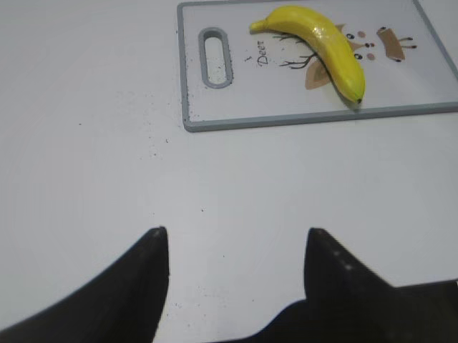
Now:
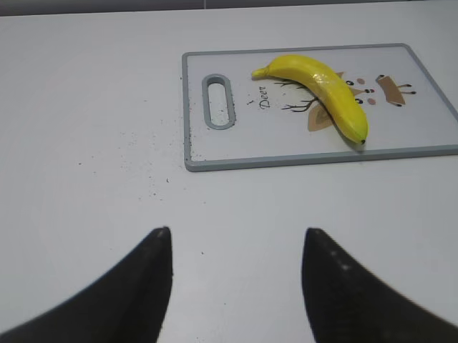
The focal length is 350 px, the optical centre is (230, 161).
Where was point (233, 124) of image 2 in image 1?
[231, 83]
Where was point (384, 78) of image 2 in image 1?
[386, 31]
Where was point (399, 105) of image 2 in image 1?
[399, 60]
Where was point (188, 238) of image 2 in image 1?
[189, 197]
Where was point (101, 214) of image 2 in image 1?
[104, 174]
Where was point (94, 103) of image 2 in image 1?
[90, 60]
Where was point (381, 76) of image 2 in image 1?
[383, 28]
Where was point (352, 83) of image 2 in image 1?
[352, 37]
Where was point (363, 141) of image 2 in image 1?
[359, 100]
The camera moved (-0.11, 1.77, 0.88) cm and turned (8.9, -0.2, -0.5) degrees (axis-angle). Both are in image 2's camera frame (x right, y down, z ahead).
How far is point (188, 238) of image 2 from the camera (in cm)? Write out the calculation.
Same point in image 1: (189, 197)
Lens distortion: small
Corrected for the turn = (189, 197) rotated by (-8.9, 0.2, 0.5) degrees = (189, 253)
Shift in y = 253 - 238 = 15 px
Pixels from centre = 253 - 161 = 92 px
Depth = (focal length × move down - pixels from centre × move ahead) / shift = (350 × 1.77 - 92 × 0.88) / 15 = (619.5 - 80.96) / 15 = 538.54 / 15 = 35.9 cm
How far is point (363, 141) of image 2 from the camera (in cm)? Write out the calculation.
Same point in image 1: (359, 100)
Lens distortion: small
Corrected for the turn = (359, 100) rotated by (-8.9, 0.2, 0.5) degrees = (359, 156)
Shift in y = 156 - 141 = 15 px
Pixels from centre = 156 - 161 = -5 px
Depth = (focal length × move down - pixels from centre × move ahead) / shift = (350 × 1.77 - (-5) × 0.88) / 15 = (619.5 - (-4.4)) / 15 = 623.9 / 15 = 41.6 cm
